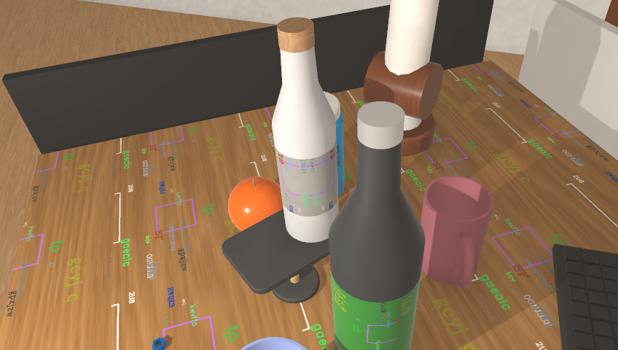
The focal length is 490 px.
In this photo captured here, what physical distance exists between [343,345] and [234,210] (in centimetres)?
23.3

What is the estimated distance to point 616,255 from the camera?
22.33 inches

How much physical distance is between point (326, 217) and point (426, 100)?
291mm

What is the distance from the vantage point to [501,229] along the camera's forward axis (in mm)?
628

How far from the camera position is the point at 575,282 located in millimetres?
540

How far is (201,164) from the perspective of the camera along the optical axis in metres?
0.77

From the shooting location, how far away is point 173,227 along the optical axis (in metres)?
0.67

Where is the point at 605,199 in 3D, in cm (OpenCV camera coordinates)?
(39.9, 3.3, 65.6)

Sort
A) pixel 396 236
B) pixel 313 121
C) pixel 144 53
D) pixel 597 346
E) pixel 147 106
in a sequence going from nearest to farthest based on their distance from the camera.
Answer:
pixel 396 236 → pixel 313 121 → pixel 597 346 → pixel 144 53 → pixel 147 106

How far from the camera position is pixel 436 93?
2.391 feet

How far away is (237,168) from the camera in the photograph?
2.480ft

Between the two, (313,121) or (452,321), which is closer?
(313,121)

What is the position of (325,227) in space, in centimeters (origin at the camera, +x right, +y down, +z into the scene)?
(1.7, 5.5, 51.2)

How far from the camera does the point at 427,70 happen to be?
0.68 metres

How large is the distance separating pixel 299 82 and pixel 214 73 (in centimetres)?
48.7

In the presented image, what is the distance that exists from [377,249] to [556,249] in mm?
336

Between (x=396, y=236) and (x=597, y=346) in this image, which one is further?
(x=597, y=346)
